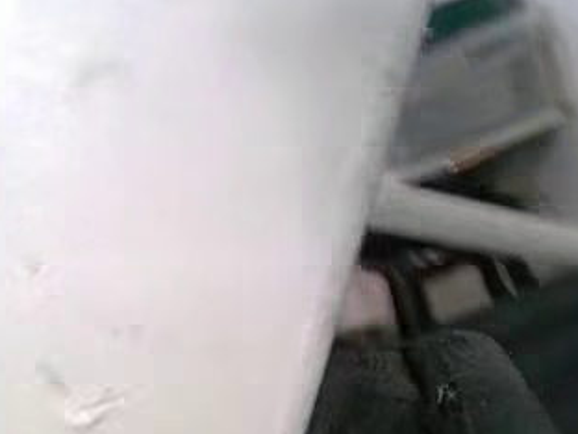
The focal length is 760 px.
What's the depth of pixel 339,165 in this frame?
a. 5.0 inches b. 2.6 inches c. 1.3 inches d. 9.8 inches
b
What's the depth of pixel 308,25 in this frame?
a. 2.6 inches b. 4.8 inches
a
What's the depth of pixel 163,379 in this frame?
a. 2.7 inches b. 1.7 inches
a
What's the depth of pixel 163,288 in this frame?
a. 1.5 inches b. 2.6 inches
b
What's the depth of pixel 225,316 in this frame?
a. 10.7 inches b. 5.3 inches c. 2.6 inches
c
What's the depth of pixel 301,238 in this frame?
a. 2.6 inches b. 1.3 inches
a
